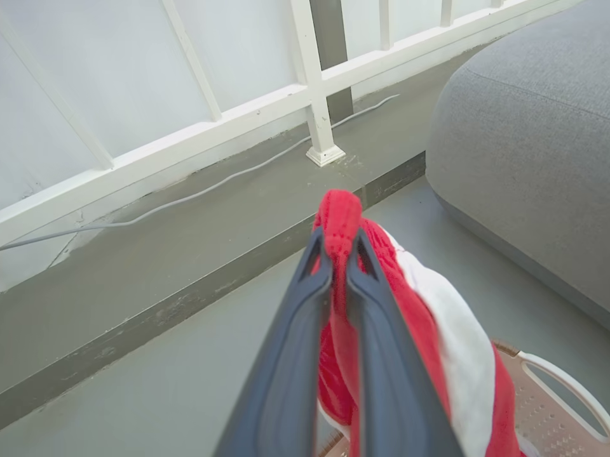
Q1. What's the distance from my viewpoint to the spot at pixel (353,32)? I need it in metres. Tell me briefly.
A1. Somewhere near 0.788 m.

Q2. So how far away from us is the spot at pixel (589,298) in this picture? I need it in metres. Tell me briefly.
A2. Around 0.370 m.

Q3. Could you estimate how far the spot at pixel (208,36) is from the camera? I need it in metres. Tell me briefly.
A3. Close to 0.672 m.

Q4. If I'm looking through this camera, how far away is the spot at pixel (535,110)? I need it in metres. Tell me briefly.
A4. Close to 0.335 m.

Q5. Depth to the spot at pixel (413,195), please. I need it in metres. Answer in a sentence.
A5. The camera is 0.694 m from the spot at pixel (413,195).

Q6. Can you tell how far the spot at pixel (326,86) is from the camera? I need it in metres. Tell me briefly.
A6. Close to 0.619 m.

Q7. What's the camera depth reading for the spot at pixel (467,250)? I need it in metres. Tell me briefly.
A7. Somewhere near 0.571 m.

